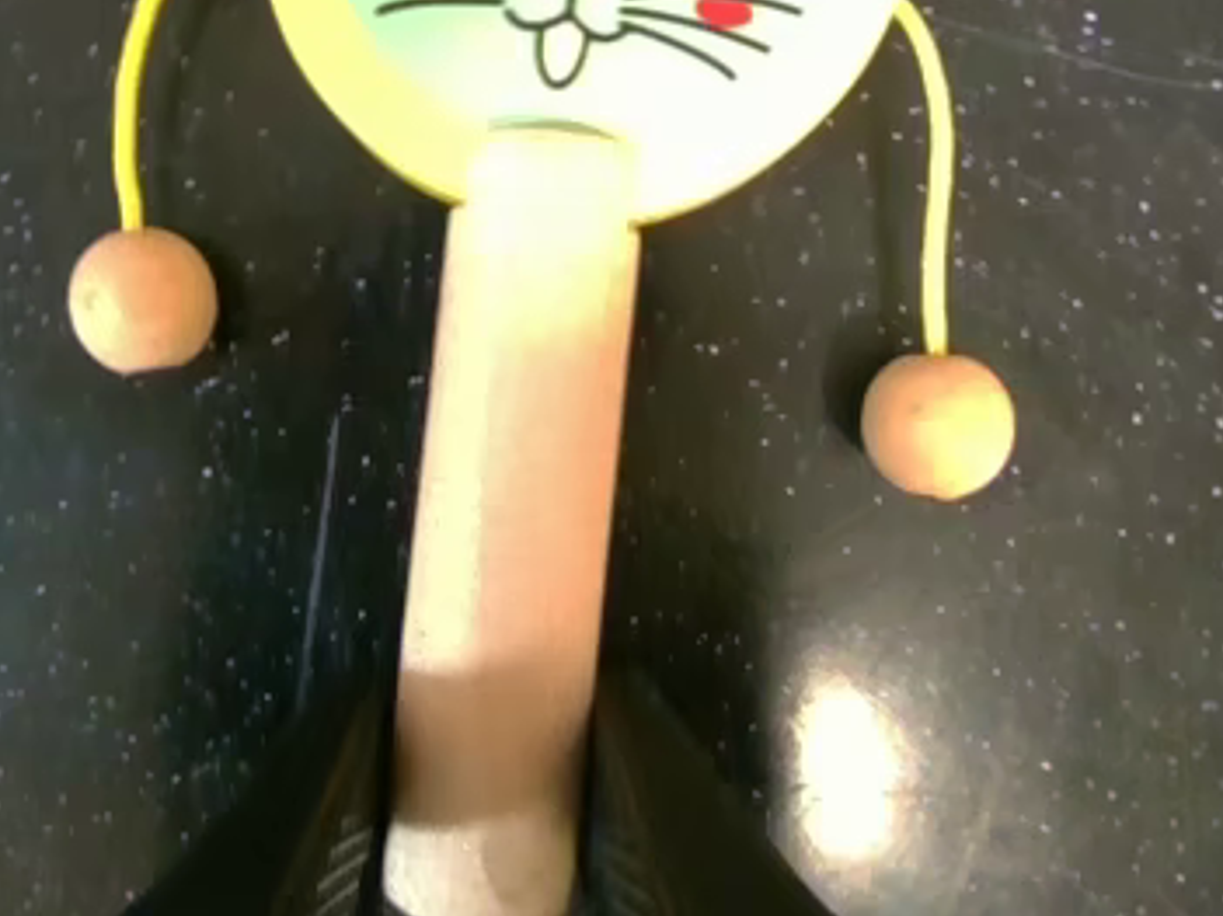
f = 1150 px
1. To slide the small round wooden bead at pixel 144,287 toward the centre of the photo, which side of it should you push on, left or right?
left
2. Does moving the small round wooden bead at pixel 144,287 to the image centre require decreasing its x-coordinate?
no
